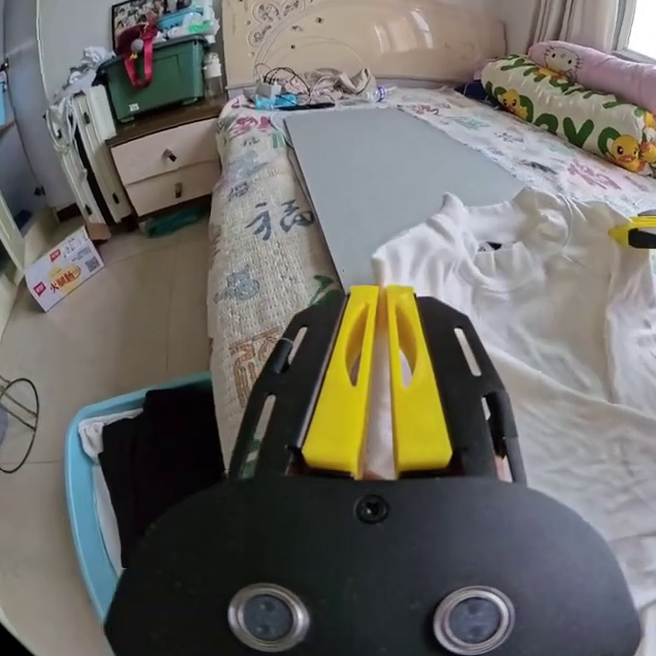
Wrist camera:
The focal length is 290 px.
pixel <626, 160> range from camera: 28.8 inches
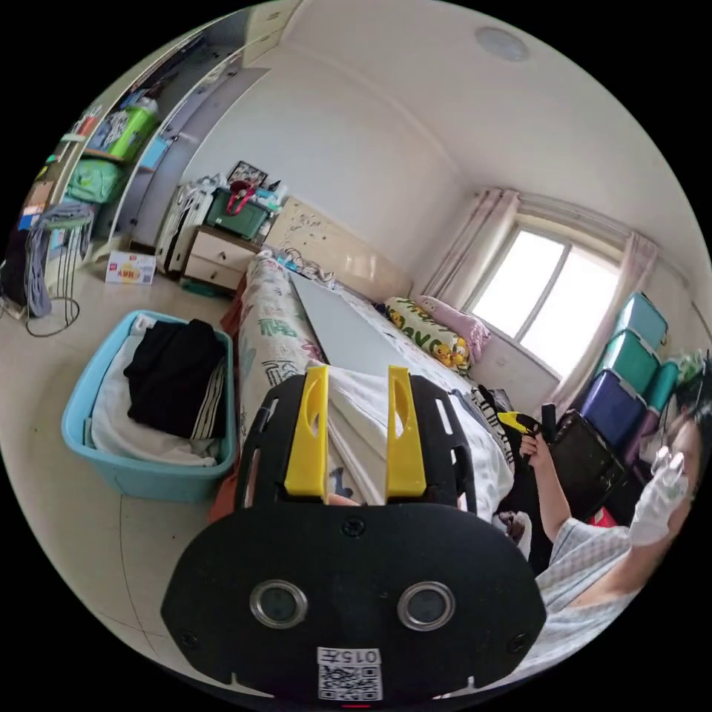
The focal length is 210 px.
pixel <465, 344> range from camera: 82.6 inches
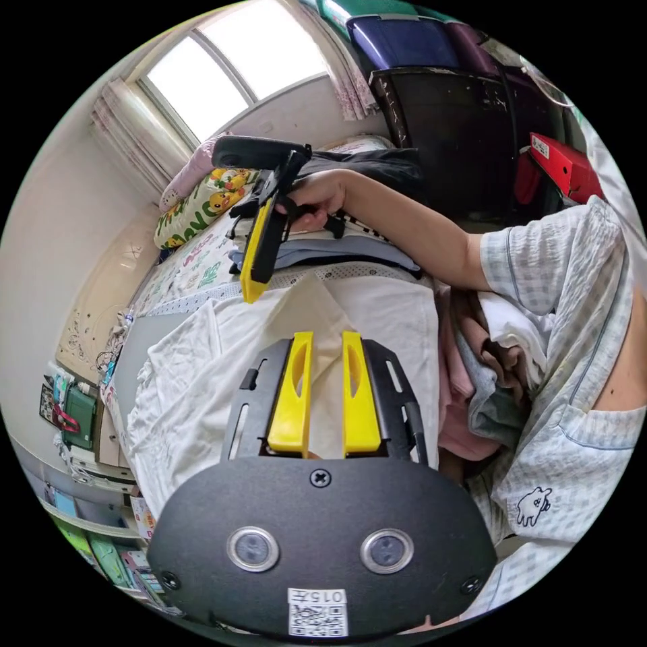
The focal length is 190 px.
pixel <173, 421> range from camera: 11.8 inches
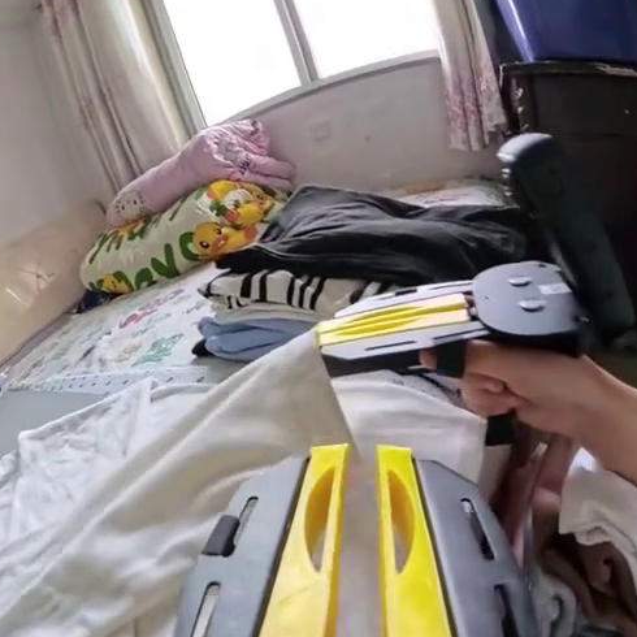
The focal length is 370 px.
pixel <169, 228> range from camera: 67.9 inches
